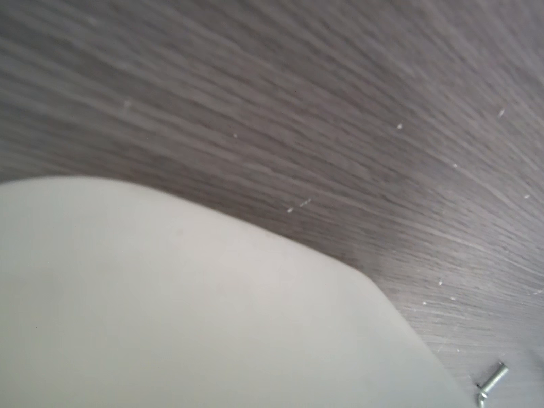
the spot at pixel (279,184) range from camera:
6.9 centimeters.
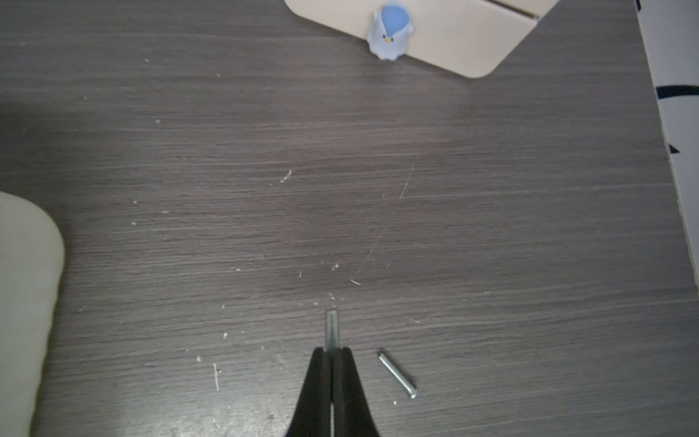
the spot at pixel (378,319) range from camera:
17.3 centimeters.
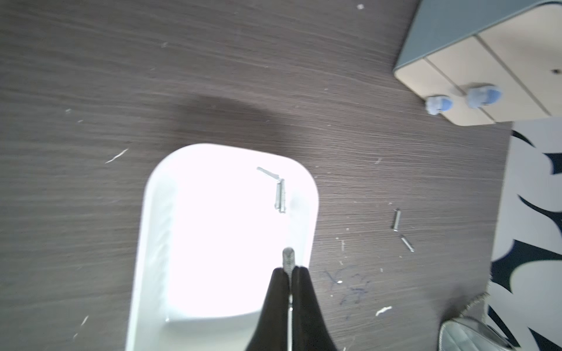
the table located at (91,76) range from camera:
19.5 centimeters.
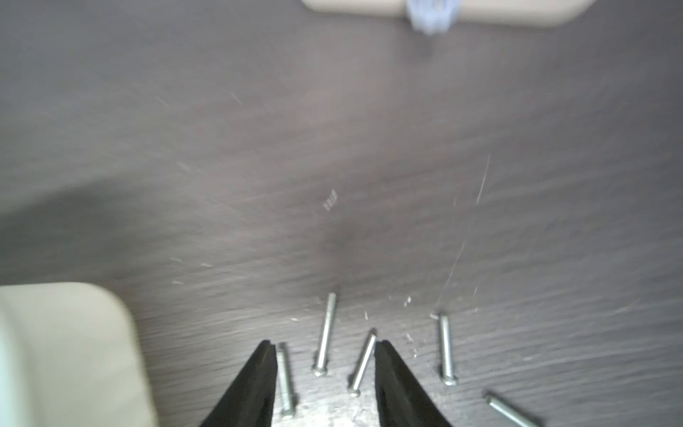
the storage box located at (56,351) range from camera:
15.3 centimeters.
